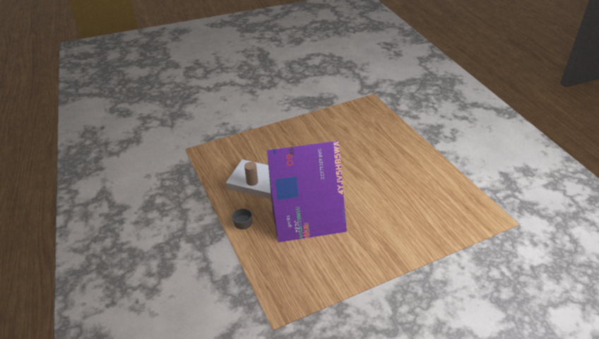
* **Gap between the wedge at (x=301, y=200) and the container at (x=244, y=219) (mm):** 32 mm
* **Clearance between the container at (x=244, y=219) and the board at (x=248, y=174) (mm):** 47 mm
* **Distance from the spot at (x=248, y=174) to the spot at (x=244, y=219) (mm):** 74 mm
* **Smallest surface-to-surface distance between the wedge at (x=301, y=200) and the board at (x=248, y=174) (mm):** 27 mm
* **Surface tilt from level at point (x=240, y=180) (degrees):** 0 degrees
